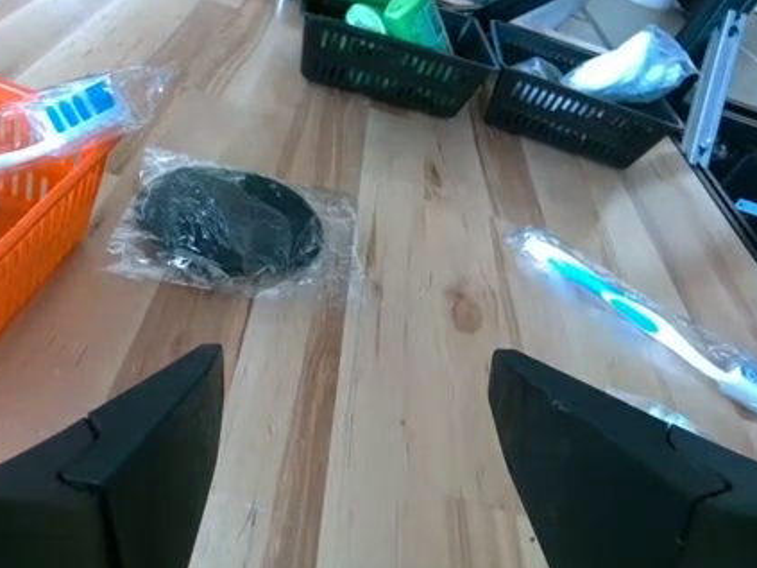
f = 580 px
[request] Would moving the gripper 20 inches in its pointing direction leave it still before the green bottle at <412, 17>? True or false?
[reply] false
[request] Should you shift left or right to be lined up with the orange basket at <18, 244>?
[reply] left
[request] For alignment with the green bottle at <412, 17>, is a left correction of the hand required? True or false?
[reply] false
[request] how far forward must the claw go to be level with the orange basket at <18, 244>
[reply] 0.092 metres
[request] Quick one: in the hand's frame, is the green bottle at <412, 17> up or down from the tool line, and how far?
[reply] 0.093 metres up
